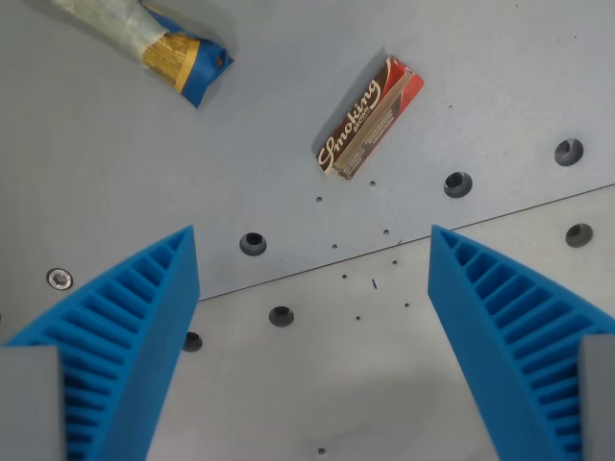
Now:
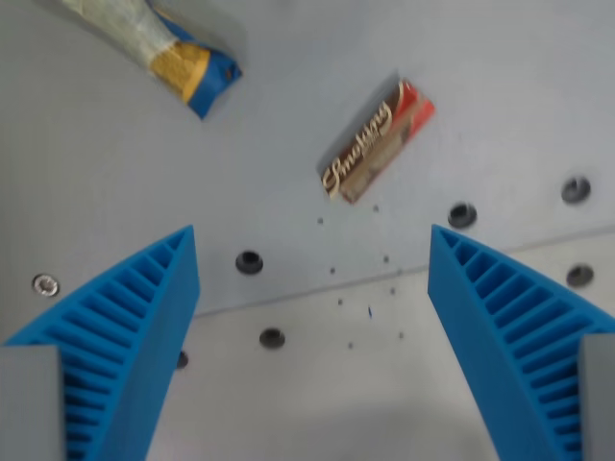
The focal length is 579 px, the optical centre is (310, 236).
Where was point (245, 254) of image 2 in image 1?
[249, 236]
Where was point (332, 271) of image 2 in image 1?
[335, 246]
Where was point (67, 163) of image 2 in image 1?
[71, 159]
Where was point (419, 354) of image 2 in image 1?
[425, 323]
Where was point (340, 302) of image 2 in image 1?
[344, 276]
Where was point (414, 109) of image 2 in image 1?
[403, 83]
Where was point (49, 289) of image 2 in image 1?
[63, 283]
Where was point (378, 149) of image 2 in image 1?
[369, 125]
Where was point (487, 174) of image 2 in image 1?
[480, 142]
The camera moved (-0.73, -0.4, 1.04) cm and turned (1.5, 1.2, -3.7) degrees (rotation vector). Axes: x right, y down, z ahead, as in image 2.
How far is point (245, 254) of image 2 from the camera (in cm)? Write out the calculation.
Same point in image 1: (249, 236)
Lens distortion: small
Corrected for the turn = (249, 236) rotated by (-1.5, -1.2, 3.7) degrees = (236, 247)
Shift in x = 236 − 245 = -9 px, too small to triangulate
Depth ≈ 38.0 cm
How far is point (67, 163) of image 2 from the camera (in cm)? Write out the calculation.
Same point in image 1: (71, 159)
Lens distortion: small
Corrected for the turn = (71, 159) rotated by (-1.5, -1.2, 3.7) degrees = (63, 158)
Shift in y = 158 − 163 = -5 px, too small to triangulate
Depth ≈ 35.3 cm
